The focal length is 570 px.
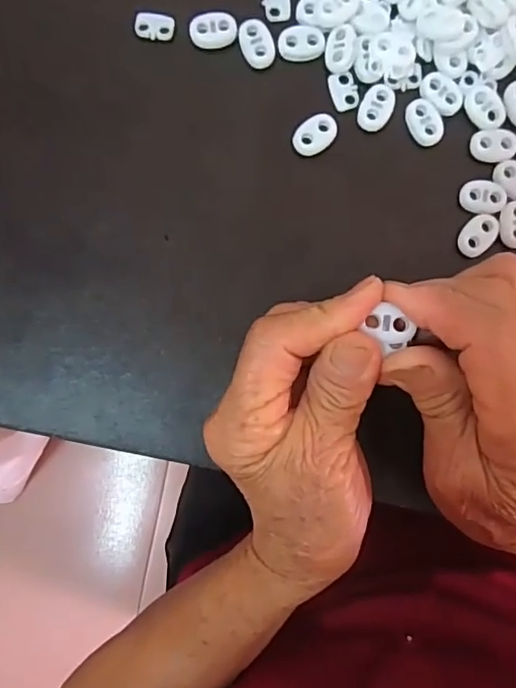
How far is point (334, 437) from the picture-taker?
208 millimetres

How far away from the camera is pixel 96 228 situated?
28.5cm

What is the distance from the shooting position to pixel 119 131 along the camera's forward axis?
0.288 m

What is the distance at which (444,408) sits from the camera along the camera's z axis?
0.677 ft

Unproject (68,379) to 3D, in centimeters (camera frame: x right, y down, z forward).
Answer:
(-9.2, 1.8, 28.0)

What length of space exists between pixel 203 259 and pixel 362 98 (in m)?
0.110

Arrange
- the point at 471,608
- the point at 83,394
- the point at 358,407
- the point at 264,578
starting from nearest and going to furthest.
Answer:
the point at 358,407
the point at 264,578
the point at 83,394
the point at 471,608

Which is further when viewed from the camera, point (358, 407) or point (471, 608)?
point (471, 608)

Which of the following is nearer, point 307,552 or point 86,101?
point 307,552

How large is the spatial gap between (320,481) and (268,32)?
0.709 feet

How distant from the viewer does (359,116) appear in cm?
28.2

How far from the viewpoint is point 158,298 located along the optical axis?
0.282 m

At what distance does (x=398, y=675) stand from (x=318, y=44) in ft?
1.026

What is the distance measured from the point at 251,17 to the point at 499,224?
15.7cm

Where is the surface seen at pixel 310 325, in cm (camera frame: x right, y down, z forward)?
(1.9, -0.6, 20.1)

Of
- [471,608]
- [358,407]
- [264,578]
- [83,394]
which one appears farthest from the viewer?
[471,608]

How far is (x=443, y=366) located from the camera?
20.2cm

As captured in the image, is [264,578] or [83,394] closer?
[264,578]

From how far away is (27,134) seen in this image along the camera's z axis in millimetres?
287

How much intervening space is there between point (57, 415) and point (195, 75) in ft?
0.589

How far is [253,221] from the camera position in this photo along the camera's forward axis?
286mm

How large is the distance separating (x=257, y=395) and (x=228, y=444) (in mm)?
23

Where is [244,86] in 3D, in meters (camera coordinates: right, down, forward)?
(-0.006, -0.125, 0.287)
